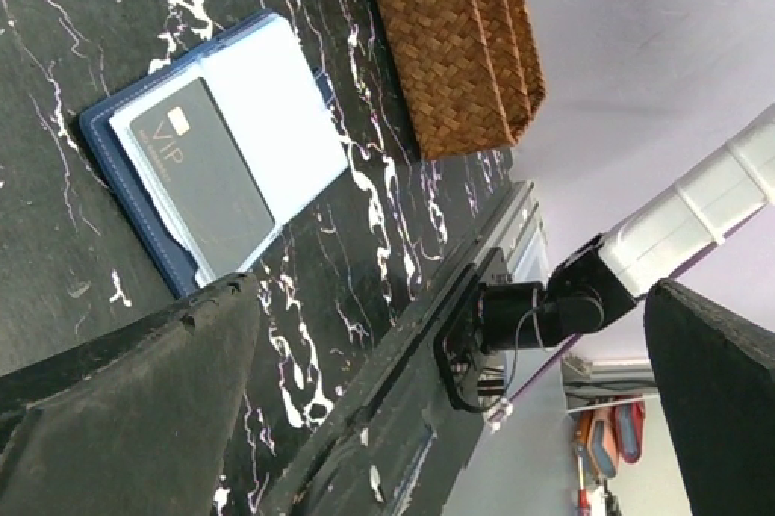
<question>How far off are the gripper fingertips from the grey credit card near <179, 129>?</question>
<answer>0.193 m</answer>
